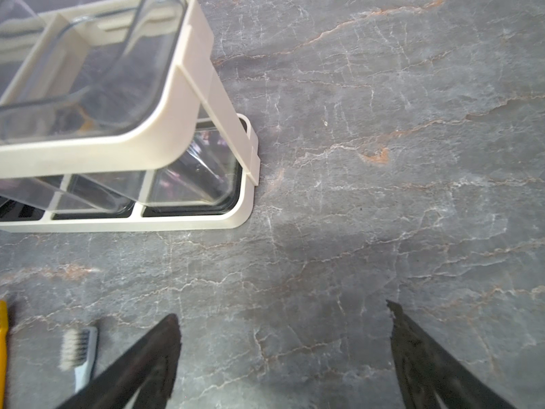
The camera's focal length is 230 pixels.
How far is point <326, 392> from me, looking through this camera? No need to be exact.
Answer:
12 cm
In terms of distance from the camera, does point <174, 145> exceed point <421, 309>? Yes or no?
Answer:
no
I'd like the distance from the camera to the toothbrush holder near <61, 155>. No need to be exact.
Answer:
9 cm
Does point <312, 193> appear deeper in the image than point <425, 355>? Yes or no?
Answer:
yes
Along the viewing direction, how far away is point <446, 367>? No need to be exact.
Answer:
7 cm
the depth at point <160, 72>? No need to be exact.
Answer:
8 cm
